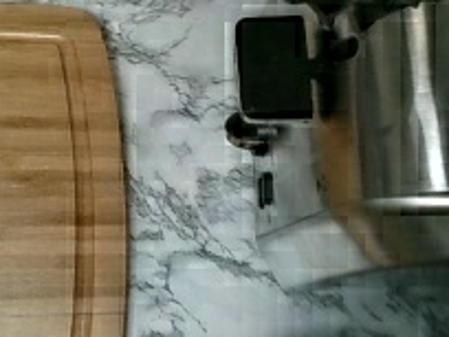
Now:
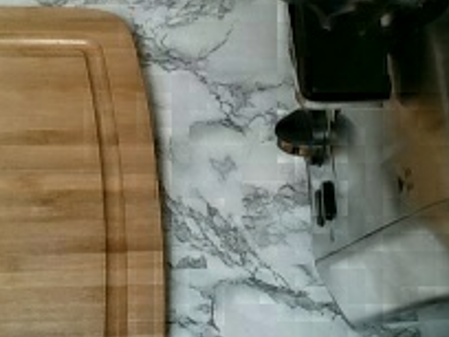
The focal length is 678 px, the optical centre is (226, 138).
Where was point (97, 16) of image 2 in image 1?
[70, 12]
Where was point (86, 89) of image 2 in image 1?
[60, 79]
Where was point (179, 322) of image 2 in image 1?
[138, 286]
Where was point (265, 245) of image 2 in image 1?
[214, 221]
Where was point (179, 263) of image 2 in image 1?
[139, 235]
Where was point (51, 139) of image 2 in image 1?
[28, 125]
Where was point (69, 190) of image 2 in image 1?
[44, 170]
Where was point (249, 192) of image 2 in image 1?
[203, 175]
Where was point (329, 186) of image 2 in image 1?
[268, 176]
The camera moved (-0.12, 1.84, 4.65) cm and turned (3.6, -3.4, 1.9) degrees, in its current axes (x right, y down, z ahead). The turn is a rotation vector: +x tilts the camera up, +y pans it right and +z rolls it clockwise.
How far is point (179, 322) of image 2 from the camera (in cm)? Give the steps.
Same point in image 1: (138, 286)
Lens distortion: small
With the camera's turn undone = (138, 286) rotated by (-3.6, 3.4, -1.9) degrees = (183, 333)
Parallax in y = 333 − 322 = 11 px
Pixels from centre = 333 − 138 = 195 px
Depth = (focal length × move down − pixels from centre × move ahead) ÷ parallax = (678 × 1.84 − 195 × 4.65) ÷ 11 = (1247.52 − 906.75) ÷ 11 = 340.77 ÷ 11 = 31.0 cm
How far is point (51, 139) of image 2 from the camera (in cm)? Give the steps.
Same point in image 1: (28, 125)
Lens distortion: small
With the camera's turn undone = (28, 125) rotated by (-3.6, 3.4, -1.9) degrees = (71, 173)
Parallax in y = 173 − 139 = 34 px
Pixels from centre = 173 − 138 = 35 px
Depth = (focal length × move down − pixels from centre × move ahead) ÷ parallax = (678 × 1.84 − 35 × 4.65) ÷ 34 = (1247.52 − 162.75) ÷ 34 = 1084.77 ÷ 34 = 31.9 cm
